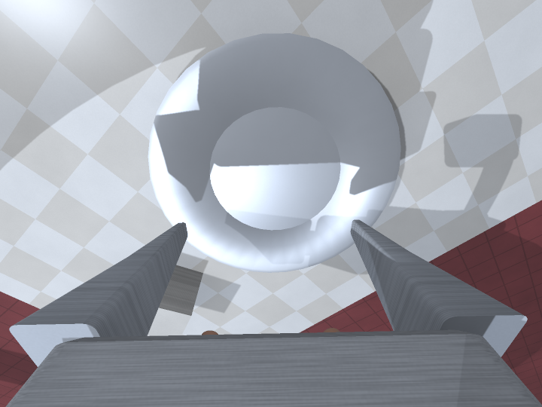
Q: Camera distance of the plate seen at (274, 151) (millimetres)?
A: 161 mm.
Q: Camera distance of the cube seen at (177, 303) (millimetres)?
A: 183 mm.
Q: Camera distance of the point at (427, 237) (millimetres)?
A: 210 mm.
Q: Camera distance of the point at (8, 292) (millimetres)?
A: 219 mm.
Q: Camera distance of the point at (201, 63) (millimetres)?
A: 124 mm.
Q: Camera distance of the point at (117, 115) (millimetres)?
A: 149 mm.
